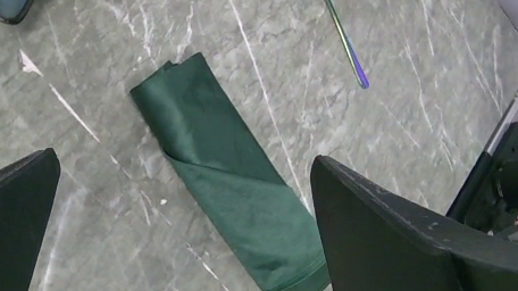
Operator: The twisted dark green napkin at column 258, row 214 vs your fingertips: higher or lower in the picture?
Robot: In the picture, the twisted dark green napkin at column 258, row 214 appears lower than the fingertips.
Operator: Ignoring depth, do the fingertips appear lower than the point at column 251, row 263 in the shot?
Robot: No.
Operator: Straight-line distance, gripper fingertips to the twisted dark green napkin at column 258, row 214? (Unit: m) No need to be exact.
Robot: Measured at the fingertips, my distance to the twisted dark green napkin is 0.26 m.
